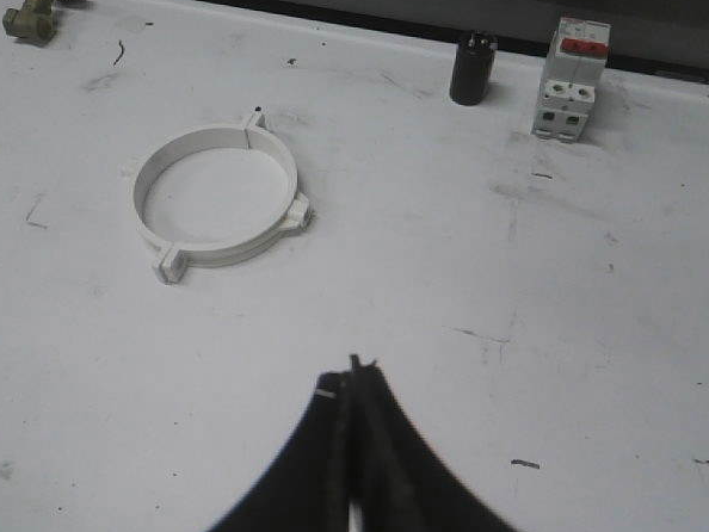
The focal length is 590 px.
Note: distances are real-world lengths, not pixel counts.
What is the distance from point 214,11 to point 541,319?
0.412 meters

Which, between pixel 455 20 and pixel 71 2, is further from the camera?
pixel 71 2

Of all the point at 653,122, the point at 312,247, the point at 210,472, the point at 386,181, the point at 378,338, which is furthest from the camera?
the point at 653,122

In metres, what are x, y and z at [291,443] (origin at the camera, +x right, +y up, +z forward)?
(-0.009, -0.026, 0.087)

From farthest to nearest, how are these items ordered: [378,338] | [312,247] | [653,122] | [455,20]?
[455,20], [653,122], [312,247], [378,338]

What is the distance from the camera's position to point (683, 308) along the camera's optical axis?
1.255 ft

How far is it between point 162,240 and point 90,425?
122 millimetres

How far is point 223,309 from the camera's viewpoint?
385mm

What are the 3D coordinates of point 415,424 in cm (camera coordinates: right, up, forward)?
(3.6, -9.2, 34.4)

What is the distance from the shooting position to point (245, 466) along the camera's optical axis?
0.332m

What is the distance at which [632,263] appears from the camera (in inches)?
15.77

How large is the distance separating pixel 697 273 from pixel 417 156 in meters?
0.207

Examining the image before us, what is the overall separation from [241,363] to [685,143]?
0.371 meters

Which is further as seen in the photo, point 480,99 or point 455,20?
point 455,20

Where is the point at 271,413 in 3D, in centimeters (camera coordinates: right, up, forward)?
(-4.9, -8.7, 34.8)

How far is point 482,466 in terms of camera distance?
331 mm

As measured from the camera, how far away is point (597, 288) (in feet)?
1.282

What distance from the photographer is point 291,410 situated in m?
0.349

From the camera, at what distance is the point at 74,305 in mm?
387

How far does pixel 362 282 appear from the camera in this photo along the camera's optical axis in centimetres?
39.6

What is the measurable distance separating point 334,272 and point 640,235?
0.212 meters

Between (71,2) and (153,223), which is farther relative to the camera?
(71,2)

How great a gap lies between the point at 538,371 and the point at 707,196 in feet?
0.641
